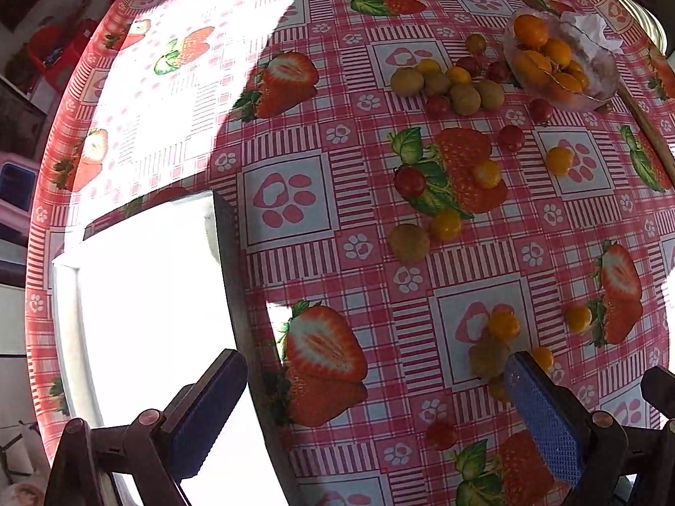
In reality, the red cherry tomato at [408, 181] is 2 cm wide.
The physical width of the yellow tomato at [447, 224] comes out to 2 cm.
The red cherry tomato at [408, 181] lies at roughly 21 cm from the camera.
